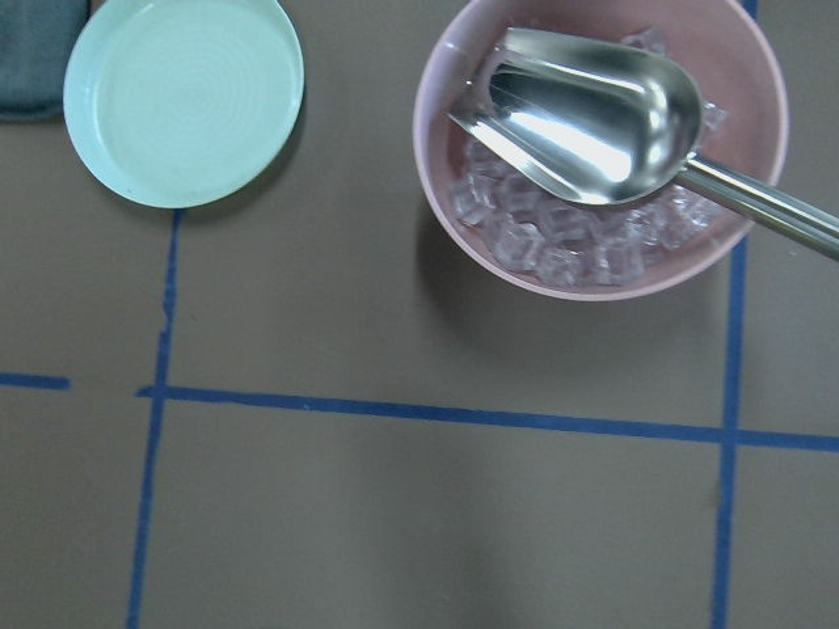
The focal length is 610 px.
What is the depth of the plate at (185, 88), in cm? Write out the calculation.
Real span ≈ 18.1 cm
Opposite edges: (64, 104), (299, 104)
Span in the image = 299 - 64 = 235 px
Depth = focal length * real span / span in the image = 610 * 18.1 / 235 = 47.0 cm
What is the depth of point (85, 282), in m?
0.46
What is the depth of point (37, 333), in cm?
46.3
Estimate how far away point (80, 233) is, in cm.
46.6
